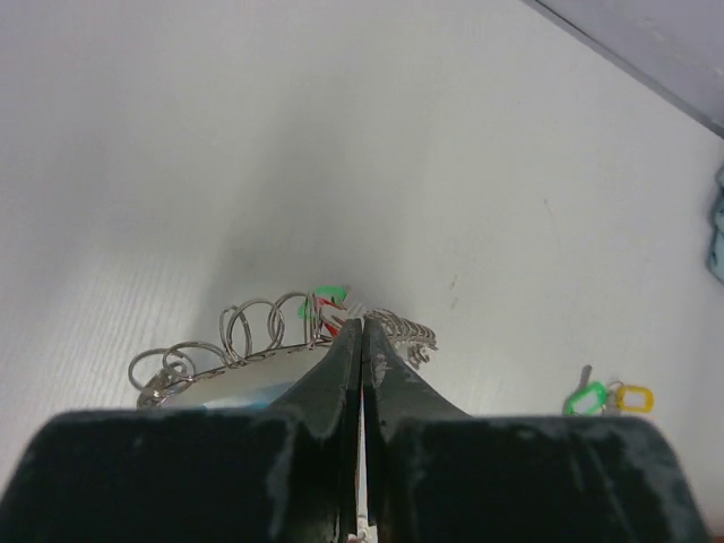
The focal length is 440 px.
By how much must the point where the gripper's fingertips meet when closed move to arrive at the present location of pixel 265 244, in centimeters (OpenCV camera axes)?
(-6.5, -3.6, 13.7)

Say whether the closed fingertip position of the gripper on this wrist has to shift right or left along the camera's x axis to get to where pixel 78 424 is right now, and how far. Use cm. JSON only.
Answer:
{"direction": "left", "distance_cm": 2.0}

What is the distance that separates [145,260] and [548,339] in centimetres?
31.1

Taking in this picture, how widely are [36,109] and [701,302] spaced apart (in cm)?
56.9

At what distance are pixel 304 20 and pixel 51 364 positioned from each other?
0.861ft

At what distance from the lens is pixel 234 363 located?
0.900 feet

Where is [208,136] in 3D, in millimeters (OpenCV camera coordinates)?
(-99, -83, 273)

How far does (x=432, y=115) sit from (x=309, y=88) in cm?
9.4

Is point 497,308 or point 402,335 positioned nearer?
point 402,335

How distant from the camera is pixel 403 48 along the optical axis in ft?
1.05

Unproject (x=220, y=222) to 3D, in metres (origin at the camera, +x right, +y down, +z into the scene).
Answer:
(-0.093, -0.030, 0.275)

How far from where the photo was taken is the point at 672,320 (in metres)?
0.42

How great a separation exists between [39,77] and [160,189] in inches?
3.30

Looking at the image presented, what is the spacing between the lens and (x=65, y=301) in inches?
9.69

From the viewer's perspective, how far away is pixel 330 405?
0.08 m

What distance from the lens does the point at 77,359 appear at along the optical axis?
0.815ft

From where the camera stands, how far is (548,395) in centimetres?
37.1

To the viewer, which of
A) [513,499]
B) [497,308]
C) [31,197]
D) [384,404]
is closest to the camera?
[513,499]

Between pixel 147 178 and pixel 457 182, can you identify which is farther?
pixel 457 182

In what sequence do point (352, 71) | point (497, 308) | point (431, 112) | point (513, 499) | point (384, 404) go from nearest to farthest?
point (513, 499) < point (384, 404) < point (352, 71) < point (431, 112) < point (497, 308)

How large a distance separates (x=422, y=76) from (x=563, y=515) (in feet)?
1.11

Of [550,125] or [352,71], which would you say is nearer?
[352,71]

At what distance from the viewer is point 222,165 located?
27.6cm

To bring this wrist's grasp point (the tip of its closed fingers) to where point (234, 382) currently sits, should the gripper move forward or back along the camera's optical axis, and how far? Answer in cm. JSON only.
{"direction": "forward", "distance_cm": 12.4}

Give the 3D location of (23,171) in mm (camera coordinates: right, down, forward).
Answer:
(-189, -54, 238)

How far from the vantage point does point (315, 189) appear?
297 millimetres

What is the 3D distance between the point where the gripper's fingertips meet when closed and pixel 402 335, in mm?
173
